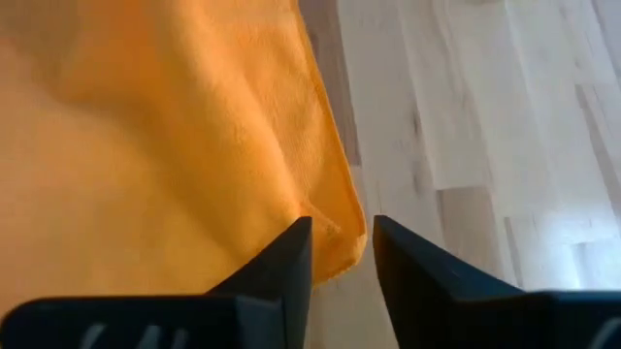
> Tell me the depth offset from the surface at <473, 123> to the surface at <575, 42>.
4 cm.
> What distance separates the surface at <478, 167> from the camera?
20 cm.
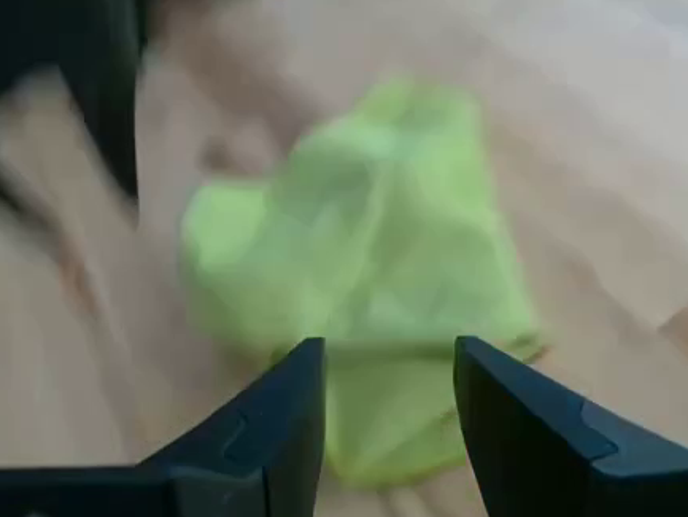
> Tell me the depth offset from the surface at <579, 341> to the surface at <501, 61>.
12 cm.
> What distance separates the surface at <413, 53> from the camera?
37 cm.
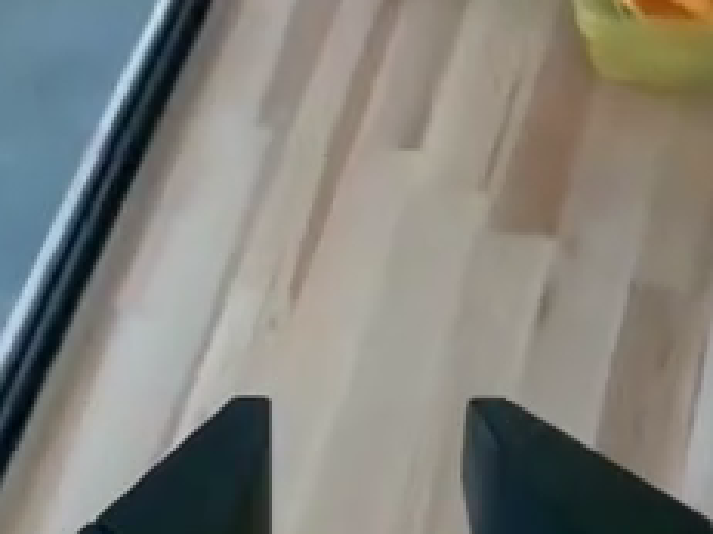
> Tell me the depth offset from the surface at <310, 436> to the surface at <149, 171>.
11 cm.
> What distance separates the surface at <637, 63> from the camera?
59 cm.
